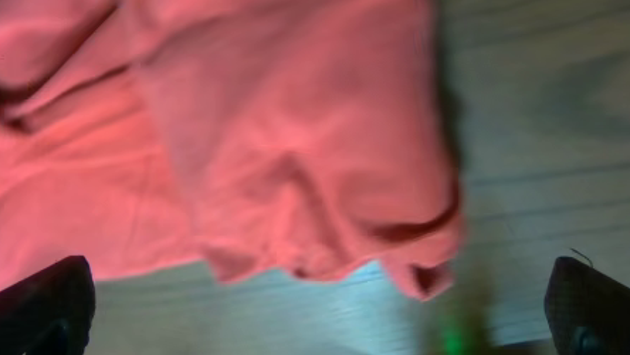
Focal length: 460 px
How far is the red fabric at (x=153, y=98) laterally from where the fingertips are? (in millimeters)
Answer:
Probably 62 millimeters to the left.
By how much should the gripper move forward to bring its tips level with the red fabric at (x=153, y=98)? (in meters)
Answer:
Something like 0.089 meters.
